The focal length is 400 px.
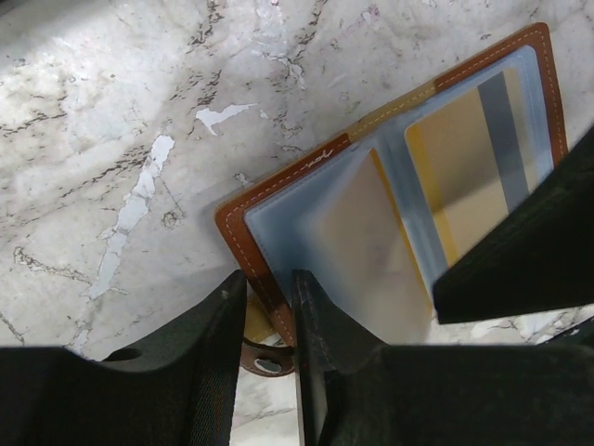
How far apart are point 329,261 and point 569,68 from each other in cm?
14.3

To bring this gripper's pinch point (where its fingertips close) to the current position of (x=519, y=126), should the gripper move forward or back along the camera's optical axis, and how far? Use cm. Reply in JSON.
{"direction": "forward", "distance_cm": 2.2}

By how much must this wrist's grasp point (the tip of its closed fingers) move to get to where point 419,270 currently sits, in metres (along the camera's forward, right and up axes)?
(0.024, 0.062, 0.000)

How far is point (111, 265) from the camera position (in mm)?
141

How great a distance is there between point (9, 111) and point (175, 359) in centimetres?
10.0

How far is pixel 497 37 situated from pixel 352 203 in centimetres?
9.3

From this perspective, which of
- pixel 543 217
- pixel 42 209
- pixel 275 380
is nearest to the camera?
pixel 543 217

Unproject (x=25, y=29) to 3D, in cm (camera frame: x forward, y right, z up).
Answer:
(11.4, -7.8, 5.6)

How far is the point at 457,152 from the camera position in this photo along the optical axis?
0.534ft

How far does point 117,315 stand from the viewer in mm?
146

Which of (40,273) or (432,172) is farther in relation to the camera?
(432,172)

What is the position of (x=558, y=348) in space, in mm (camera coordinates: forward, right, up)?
(35, 22, -11)

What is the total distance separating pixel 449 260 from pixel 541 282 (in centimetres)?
5.8

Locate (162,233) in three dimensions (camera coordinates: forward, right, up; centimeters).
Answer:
(14.4, -4.8, -0.4)

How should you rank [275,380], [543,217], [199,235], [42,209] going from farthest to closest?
[275,380] > [199,235] > [42,209] > [543,217]

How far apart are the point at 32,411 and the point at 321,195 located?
0.123 meters

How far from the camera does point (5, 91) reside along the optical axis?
116mm

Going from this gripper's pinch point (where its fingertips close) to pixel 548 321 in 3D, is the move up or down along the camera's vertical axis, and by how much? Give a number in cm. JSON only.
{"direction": "down", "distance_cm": 3.6}

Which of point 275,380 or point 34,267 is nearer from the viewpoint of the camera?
point 34,267

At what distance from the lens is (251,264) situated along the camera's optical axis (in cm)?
14.6

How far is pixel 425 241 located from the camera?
0.557 ft

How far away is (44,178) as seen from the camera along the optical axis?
126mm

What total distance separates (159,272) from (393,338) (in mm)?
99

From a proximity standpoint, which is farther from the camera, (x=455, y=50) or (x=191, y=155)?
(x=455, y=50)

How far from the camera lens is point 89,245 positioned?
13.6cm

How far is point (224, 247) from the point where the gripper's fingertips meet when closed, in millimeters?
21

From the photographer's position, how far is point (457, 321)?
0.428ft
